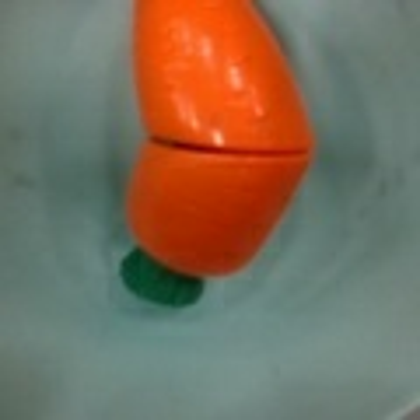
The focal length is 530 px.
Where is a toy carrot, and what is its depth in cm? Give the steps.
Pixel: (229, 145)
Edge pixels: (147, 142), (308, 148)
Size in pixels = sqrt((308 - 147)**2 + (148 - 142)**2) = 161 px
True size ~ 3.2 cm
Depth = focal length * true size / size in pixels = 530 * 3.2 / 161 = 10.5 cm
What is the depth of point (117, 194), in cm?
13.5
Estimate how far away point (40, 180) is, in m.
0.13
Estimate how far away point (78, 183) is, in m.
0.13
